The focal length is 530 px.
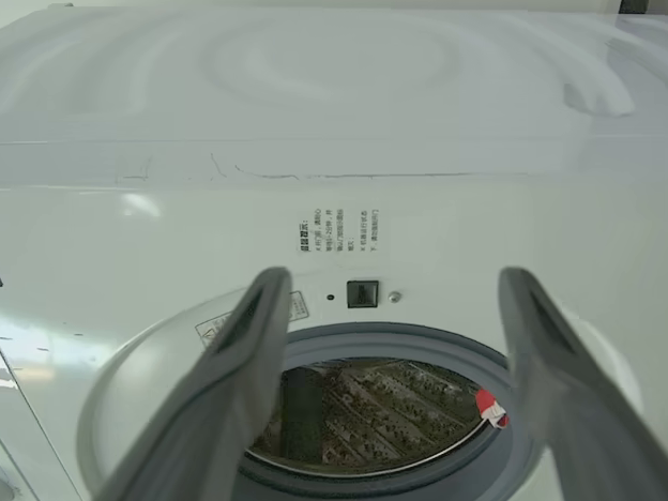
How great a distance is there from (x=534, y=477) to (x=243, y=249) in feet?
1.284

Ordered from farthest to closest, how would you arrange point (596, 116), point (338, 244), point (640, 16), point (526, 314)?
point (640, 16) → point (596, 116) → point (338, 244) → point (526, 314)

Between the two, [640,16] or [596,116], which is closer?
[596,116]

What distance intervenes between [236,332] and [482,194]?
23.5cm

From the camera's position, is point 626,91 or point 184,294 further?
point 626,91

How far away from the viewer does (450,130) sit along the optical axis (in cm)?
35.2

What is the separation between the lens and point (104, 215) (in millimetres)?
308

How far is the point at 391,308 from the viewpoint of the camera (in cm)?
37.7

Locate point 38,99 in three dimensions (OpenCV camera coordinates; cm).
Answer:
(-21.4, -11.0, 40.4)

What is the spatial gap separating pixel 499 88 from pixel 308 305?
0.241 metres

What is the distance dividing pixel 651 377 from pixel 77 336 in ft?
1.389

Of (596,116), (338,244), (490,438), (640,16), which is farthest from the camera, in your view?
(640,16)

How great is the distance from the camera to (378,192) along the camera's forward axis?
300 mm

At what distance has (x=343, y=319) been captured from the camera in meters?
0.383

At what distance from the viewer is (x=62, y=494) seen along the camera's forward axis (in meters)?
0.474

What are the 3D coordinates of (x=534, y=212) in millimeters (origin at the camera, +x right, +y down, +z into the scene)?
(121, -23, 309)

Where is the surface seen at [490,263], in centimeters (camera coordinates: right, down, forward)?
(10.0, 0.8, 33.0)

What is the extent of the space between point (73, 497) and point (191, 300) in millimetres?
264

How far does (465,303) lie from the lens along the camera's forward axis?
0.375 meters

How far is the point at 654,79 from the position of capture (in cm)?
46.4

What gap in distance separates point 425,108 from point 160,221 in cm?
20.1

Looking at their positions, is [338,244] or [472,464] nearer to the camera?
[338,244]

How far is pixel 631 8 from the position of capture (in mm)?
807
